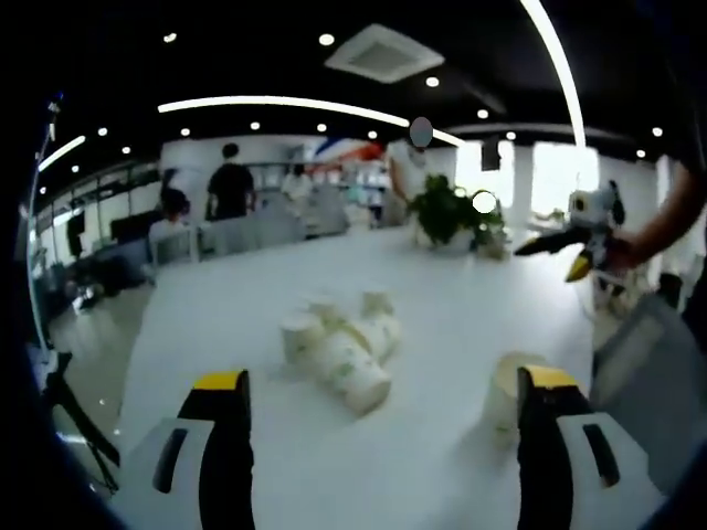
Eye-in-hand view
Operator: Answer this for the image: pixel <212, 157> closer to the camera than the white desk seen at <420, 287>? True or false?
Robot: false
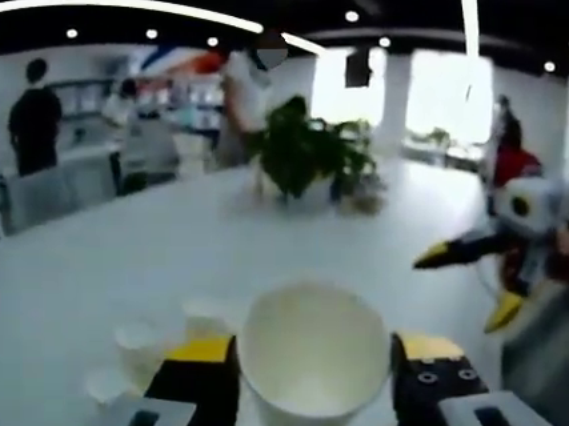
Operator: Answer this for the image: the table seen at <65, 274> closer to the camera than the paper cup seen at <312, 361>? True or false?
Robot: false
